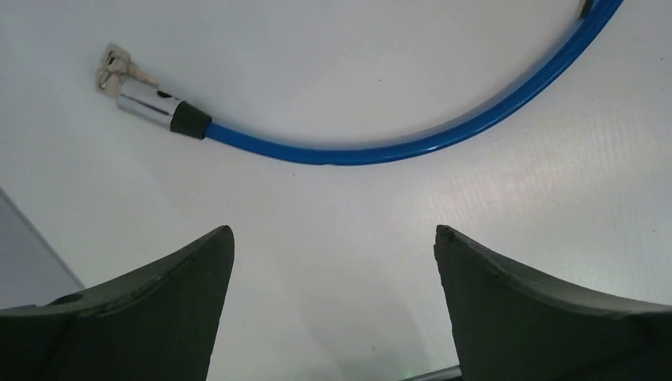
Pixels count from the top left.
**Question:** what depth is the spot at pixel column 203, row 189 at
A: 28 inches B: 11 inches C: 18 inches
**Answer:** B

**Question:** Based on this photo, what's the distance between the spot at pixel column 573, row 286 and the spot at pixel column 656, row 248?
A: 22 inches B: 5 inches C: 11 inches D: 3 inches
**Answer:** C

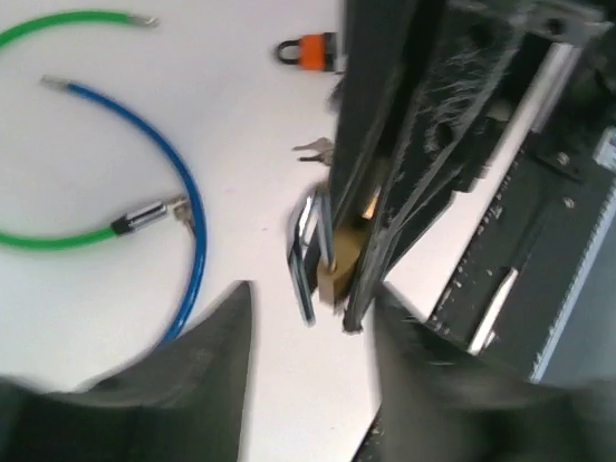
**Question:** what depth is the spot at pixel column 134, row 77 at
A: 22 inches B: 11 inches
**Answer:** A

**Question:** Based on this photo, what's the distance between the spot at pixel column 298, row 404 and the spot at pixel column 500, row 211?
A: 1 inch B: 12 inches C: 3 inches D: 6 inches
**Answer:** B

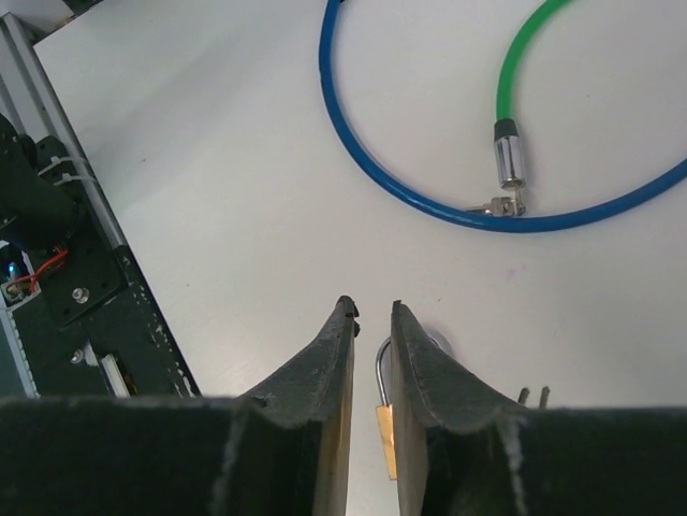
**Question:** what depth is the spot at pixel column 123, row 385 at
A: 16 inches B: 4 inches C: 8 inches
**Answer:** A

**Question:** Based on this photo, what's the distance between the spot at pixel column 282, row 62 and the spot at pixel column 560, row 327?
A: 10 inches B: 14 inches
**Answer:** B

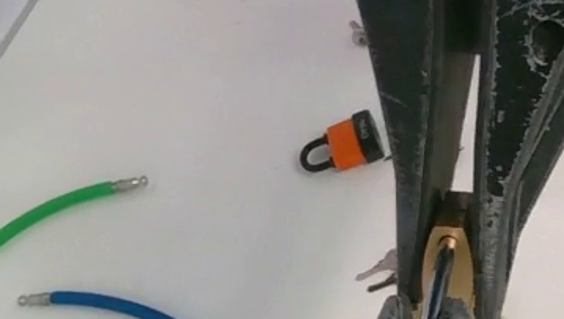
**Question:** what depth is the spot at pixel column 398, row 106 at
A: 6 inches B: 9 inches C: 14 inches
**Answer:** A

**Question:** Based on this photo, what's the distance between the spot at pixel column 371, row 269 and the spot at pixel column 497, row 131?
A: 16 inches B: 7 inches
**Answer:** A

